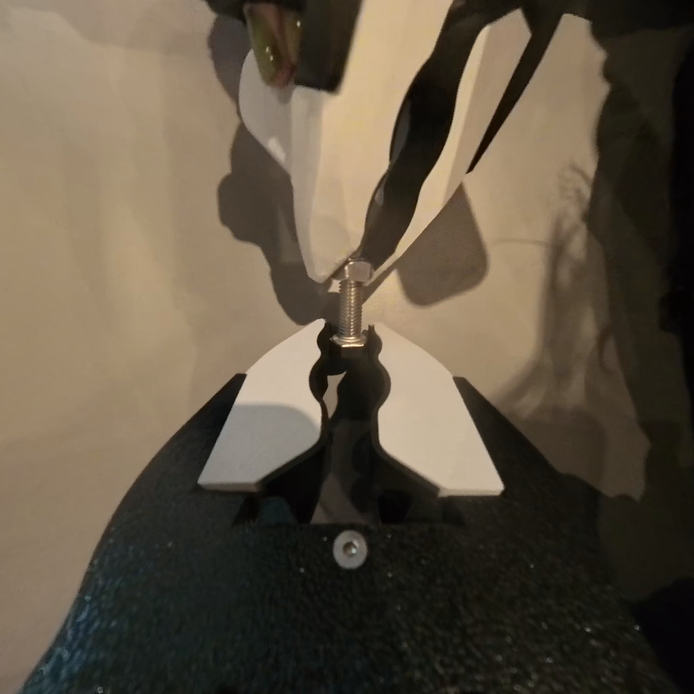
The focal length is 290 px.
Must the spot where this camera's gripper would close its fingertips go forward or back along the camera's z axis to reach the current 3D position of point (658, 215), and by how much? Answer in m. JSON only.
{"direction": "forward", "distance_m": 0.023}

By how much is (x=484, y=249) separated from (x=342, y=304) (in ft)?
0.300

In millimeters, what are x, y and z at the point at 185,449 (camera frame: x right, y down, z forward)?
(-39, 25, 71)

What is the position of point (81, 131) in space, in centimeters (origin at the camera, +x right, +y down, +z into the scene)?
(-12.2, -10.0, 13.4)

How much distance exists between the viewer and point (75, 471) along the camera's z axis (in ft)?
0.446

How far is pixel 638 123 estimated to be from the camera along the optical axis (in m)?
0.164

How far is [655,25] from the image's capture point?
0.164 meters

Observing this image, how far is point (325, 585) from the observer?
4.5 centimetres

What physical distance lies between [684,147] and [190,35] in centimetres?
26.8

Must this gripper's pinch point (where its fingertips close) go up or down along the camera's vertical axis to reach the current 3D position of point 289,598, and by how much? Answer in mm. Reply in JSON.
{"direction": "down", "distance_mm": 47}

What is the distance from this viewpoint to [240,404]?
8.3 cm

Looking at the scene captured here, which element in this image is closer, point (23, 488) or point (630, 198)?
point (23, 488)

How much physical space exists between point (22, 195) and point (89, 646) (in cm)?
18.1

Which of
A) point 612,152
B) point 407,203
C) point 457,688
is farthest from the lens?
point 612,152

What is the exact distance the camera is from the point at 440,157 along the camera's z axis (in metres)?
0.096

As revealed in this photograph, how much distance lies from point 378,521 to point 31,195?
22.7cm

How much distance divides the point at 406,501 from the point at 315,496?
90mm

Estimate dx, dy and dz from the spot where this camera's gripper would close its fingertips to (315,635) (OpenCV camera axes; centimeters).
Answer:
(-0.5, 4.9, -10.3)

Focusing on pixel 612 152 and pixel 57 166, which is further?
pixel 612 152

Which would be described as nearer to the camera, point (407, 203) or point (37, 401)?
point (407, 203)

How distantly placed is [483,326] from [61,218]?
0.212 meters

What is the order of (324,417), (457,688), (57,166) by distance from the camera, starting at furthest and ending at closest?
(57,166), (324,417), (457,688)

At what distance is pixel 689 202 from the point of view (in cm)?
16.0

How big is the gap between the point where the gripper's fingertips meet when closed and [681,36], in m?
0.255

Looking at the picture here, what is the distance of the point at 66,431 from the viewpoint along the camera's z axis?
13.5 cm

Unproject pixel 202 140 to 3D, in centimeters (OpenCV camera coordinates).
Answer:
(-7.0, -9.9, 14.0)

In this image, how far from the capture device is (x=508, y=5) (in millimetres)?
80
